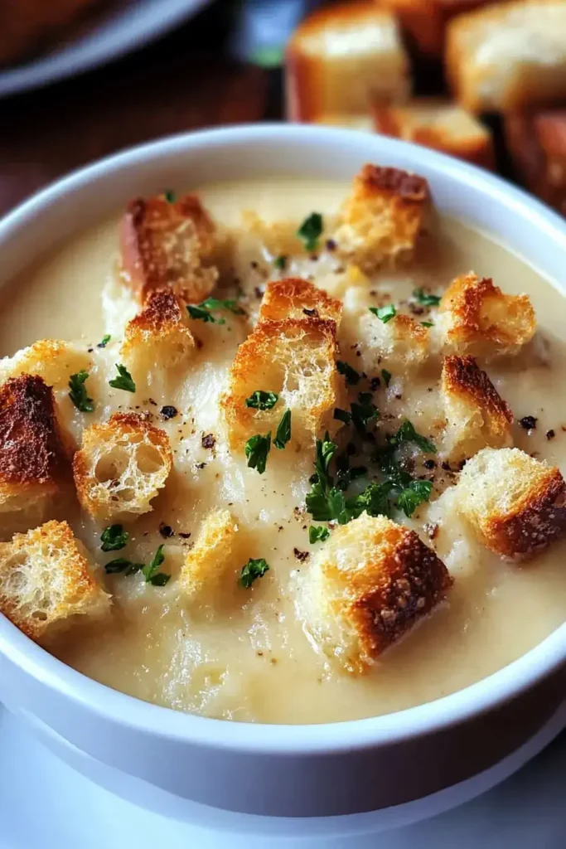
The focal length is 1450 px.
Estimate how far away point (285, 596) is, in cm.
28.5
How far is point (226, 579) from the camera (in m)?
0.285
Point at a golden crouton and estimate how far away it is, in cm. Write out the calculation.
Pixel: (370, 589)
Opposite edges: (321, 647), (416, 535)
Size in the image = sqrt((416 - 321)**2 + (647 - 535)**2) = 147 px
Actual size ~ 2.8 cm
Distance = focal length * actual size / size in the image = 1450 * 2.8 / 147 = 27.6 cm
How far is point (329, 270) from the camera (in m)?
0.350
